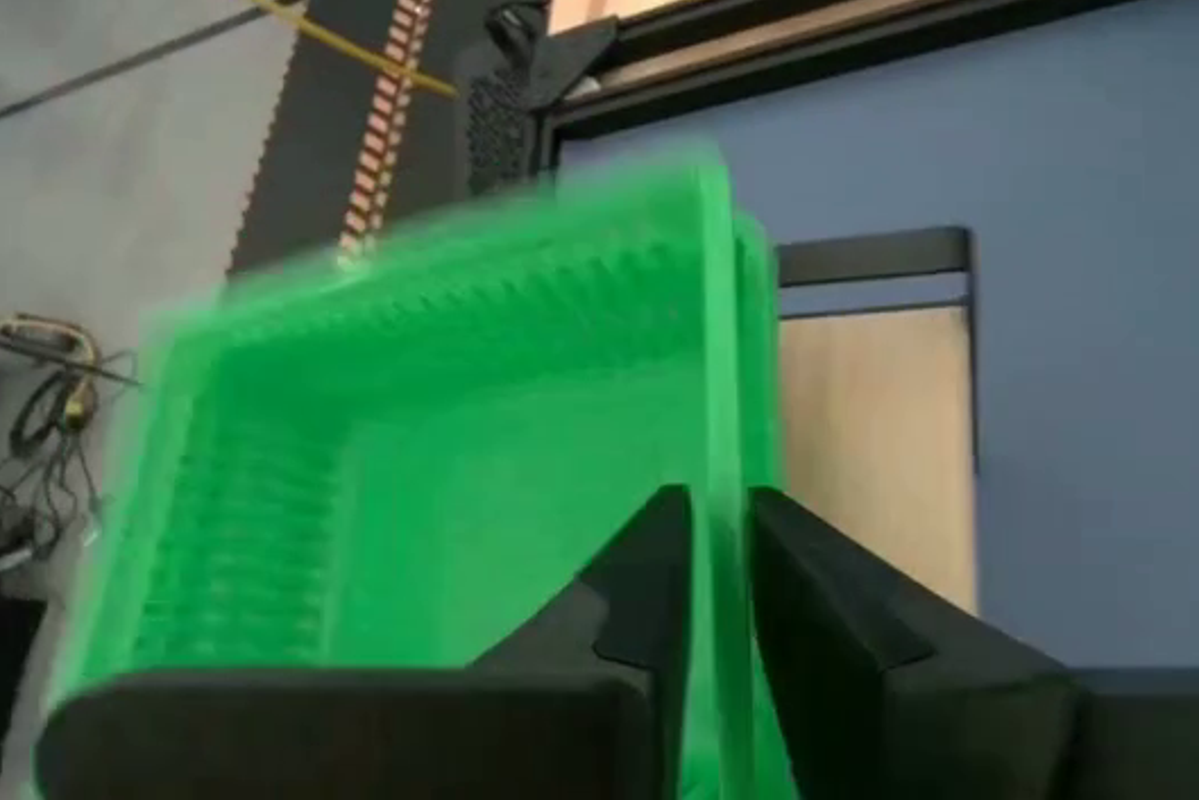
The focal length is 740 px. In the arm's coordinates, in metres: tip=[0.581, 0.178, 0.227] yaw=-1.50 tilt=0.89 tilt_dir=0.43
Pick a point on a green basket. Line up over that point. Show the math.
Green basket: pixel (422, 438)
Where the gripper would land: (903, 677)
Offset right in the picture ≈ -0.102 m
Offset up in the picture ≈ 0.050 m
Picture right, in the arm's axes = (cos(yaw), sin(yaw)) = (cos(-1.50), sin(-1.50)) = (0.071, -0.997)
Picture up, in the arm's axes = (-sin(yaw), cos(yaw)) = (0.997, 0.071)
Move = offset right × picture right + offset up × picture up = -0.102 × (0.071, -0.997) + 0.050 × (0.997, 0.071) = (0.043, 0.105) m
Goal = tip + move = (0.581, 0.178) + (0.043, 0.105) = (0.624, 0.283) m
Distance to move = √(0.043² + 0.105²) = 0.113 m
Lined up already (within 0.02 m)? 0.113 ≥ 0.02, so no
